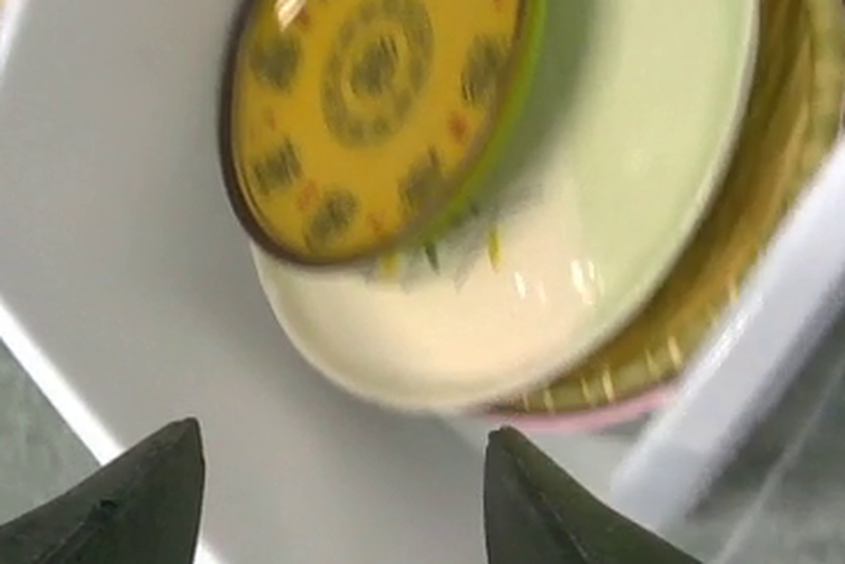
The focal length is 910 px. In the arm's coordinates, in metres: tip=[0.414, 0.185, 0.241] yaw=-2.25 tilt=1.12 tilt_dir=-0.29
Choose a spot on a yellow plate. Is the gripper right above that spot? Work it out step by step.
Yellow plate: at (390, 14)
Going straight down, the gripper lands at: (747, 441)
Gap right in the image ≈ -0.083 m
Gap up in the image ≈ 0.145 m
Image right, in the arm's axes = (cos(yaw), sin(yaw)) = (cos(-2.25), sin(-2.25)) = (-0.628, -0.778)
Image up, in the arm's axes = (-sin(yaw), cos(yaw)) = (0.778, -0.628)
Move = gap right · image right + gap up · image up = -0.083 · (-0.628, -0.778) + 0.145 · (0.778, -0.628) = (0.165, -0.026) m
Goal = tip + move = (0.414, 0.185) + (0.165, -0.026) = (0.579, 0.159) m
Length of the move = √(0.165² + (-0.026)²) = 0.167 m
Lined up (within 0.02 m)? 0.167 ≥ 0.02, so no
